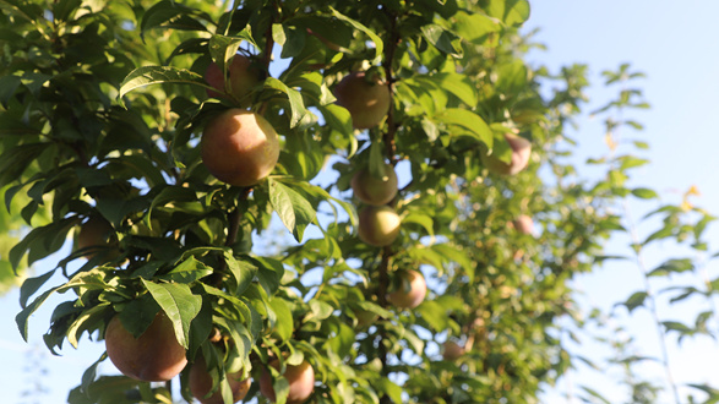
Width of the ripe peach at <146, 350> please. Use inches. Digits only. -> 2.4
